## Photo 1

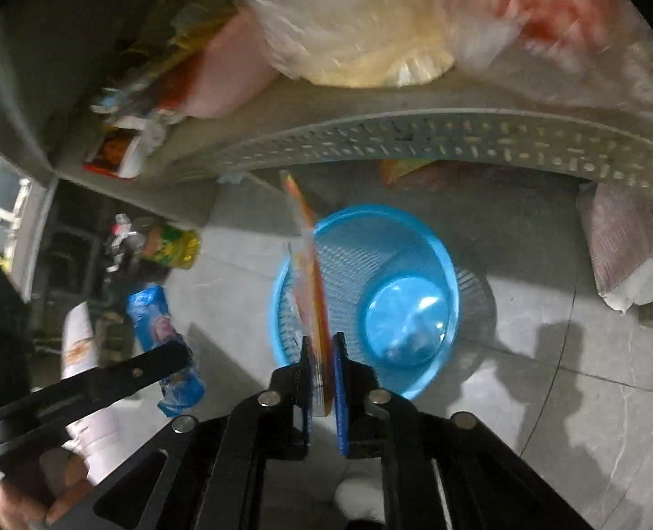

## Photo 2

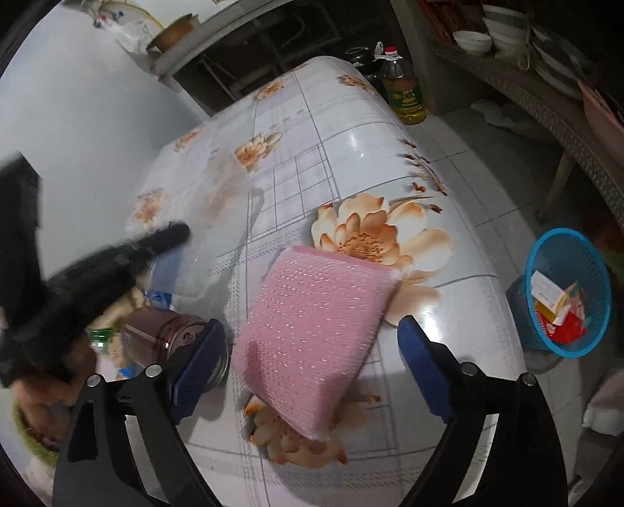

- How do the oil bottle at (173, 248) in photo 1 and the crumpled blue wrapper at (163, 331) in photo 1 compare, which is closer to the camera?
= crumpled blue wrapper
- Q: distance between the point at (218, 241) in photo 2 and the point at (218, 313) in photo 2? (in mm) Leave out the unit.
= 84
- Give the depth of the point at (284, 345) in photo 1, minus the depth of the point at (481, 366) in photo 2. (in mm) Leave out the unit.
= 250
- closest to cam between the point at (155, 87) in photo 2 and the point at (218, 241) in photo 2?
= point at (218, 241) in photo 2
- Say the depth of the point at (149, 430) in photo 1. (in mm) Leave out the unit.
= 897
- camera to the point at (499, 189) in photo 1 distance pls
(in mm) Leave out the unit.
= 420
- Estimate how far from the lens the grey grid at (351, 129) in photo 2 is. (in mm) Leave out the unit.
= 235
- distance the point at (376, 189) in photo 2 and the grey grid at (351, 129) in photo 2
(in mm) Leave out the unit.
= 102
